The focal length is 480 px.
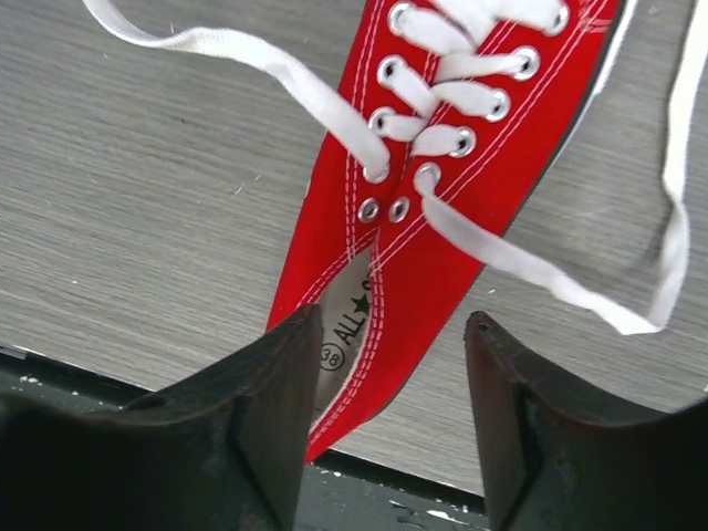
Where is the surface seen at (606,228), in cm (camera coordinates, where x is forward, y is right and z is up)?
(19.5, 10.8, 1.6)

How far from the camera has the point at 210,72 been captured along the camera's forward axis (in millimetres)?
210

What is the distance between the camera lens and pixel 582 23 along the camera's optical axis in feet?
0.473

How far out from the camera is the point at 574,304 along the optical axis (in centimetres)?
20.6

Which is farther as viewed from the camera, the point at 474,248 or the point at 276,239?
the point at 276,239

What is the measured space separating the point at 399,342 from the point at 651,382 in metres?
0.129

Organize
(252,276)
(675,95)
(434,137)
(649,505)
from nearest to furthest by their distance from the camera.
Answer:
(649,505) → (434,137) → (675,95) → (252,276)

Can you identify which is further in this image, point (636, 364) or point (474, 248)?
point (636, 364)

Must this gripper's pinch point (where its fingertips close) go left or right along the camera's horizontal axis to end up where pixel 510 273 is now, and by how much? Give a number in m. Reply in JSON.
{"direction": "right", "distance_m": 0.057}

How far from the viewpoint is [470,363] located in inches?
5.16

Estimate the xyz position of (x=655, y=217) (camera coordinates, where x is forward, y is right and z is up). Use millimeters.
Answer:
(190, 127, 20)

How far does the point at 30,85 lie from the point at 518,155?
8.46 inches

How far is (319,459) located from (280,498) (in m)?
0.164

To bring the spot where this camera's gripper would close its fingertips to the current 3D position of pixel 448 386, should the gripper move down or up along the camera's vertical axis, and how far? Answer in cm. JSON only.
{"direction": "down", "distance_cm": 4.1}

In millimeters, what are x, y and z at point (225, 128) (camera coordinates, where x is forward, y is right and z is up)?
(215, -56, 60)

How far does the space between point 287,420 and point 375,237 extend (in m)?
0.076

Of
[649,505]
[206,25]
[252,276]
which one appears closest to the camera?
[649,505]

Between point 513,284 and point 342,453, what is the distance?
125 mm

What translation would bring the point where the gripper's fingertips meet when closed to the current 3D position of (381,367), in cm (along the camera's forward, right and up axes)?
(2.7, -0.2, -2.0)

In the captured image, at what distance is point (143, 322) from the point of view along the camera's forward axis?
25.0cm

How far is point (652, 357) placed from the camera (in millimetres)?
205

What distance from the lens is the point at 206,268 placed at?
235 millimetres

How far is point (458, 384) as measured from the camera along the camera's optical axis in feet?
0.744

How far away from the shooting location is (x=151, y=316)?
248 millimetres

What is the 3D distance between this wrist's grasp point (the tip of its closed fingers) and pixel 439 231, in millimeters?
35

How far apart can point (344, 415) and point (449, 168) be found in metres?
0.097

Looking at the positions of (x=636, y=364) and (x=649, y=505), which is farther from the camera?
(x=636, y=364)
